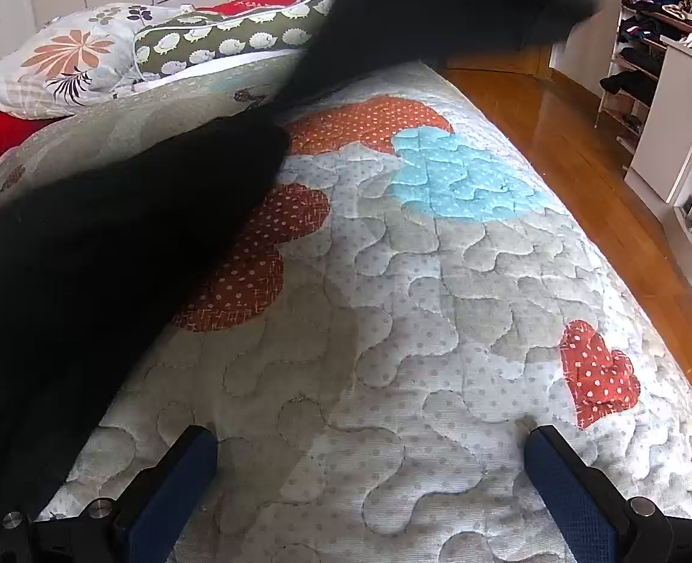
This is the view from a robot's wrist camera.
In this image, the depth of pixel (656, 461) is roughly 3.3 in.
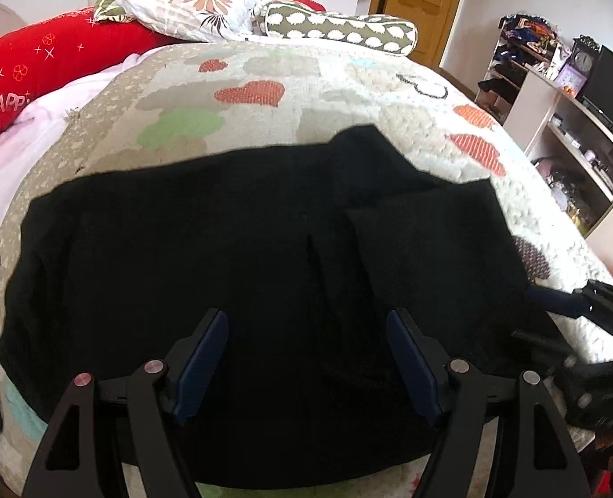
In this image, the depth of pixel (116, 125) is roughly 9.3 in.
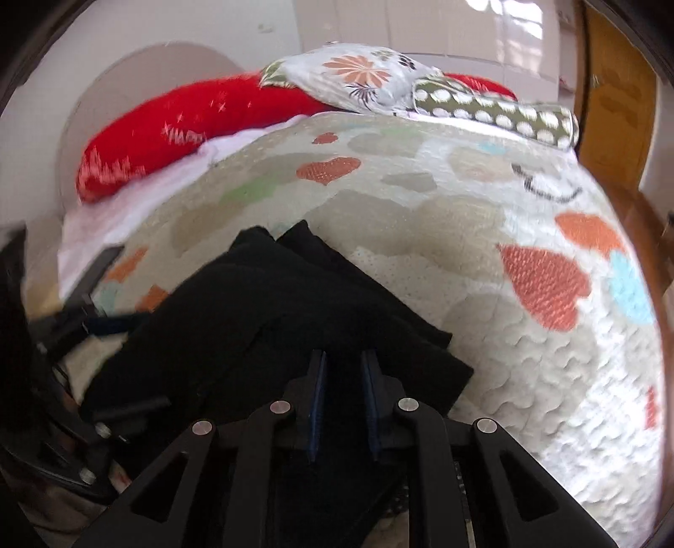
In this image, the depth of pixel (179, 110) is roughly 19.5 in.
